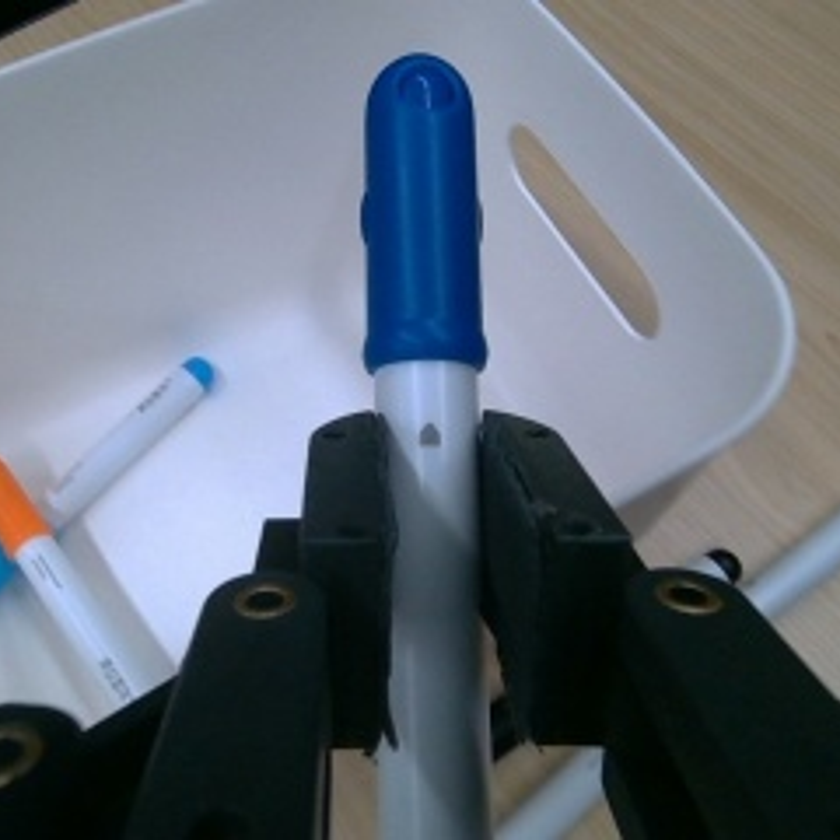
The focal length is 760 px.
Query: From the camera's view, which side of the ribbed blue cap seen at (421, 264) faces away from the orange cap seen at (5, 498), left or right, so a sideways reach there won't hit the orange cap seen at (5, 498)?
Result: right
Query: From the camera's view, which of right or left makes the statement 'the ribbed blue cap seen at (421, 264) lies to the ___ of the orange cap seen at (5, 498)' untrue?
Result: left
Query: Adding atmospheric haze in post, where far objects fade toward gray, which of the orange cap seen at (5, 498) or the ribbed blue cap seen at (421, 264) would fade more toward gray?
Result: the orange cap
